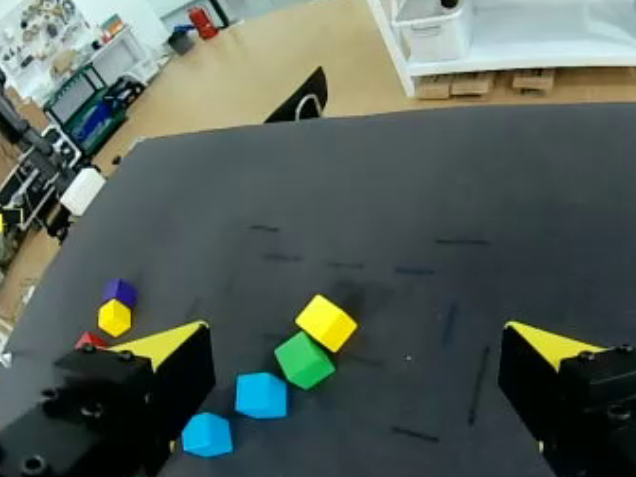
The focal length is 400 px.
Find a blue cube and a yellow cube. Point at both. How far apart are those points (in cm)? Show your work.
Blue cube: pixel (258, 390), depth ≈ 26.6 cm
Yellow cube: pixel (322, 317), depth ≈ 29.3 cm
Offset across the image ≈ 7.3 cm
Depth offset = 29.3 - 26.6 = 2.7 cm
Straight-line distance = sqrt(offset across the image^2 + depth offset^2) = sqrt(7.3^2 + 2.7^2) = 7.8 cm
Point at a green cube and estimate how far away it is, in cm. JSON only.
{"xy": [305, 362], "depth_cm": 27.0}
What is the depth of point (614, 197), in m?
0.292
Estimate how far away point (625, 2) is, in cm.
144.1
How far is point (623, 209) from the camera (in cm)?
28.2
